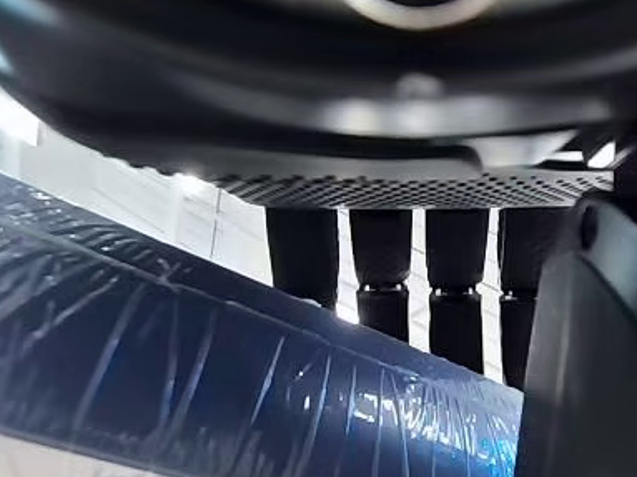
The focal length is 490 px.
Q1. If you stretched a string from the folder seen at (162,368) straight to the spot at (35,341), how long would it be in cm?
A1. about 1.5 centimetres

Q2. Depth to the spot at (355,439), please. Give it in cm.
A2. about 8.1 centimetres

Q3. Out of the folder seen at (162,368) and the spot at (285,270), which one is the farther away?
A3. the spot at (285,270)

Q4. Tell me: the spot at (222,276) or the spot at (35,341), which is nearer the camera?
A4. the spot at (35,341)

Q5. Measure the straight-line distance from the spot at (222,276) to the spot at (77,223). Give it in cm.
A5. about 2.3 centimetres

Q6. Which is the closer of the two, the spot at (421,173) or the spot at (77,223)?
A6. the spot at (421,173)

Q7. From this vantage point, how far off is the spot at (138,280) in cm?
A7. about 8.3 centimetres

